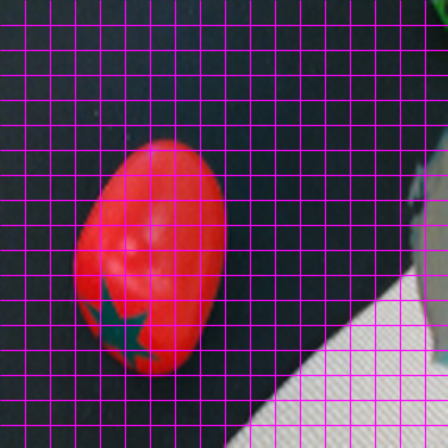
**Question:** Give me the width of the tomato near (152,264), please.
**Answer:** Around 1.8 inches across.

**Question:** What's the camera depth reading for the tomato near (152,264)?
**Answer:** The camera is 5.3 inches from the tomato near (152,264).

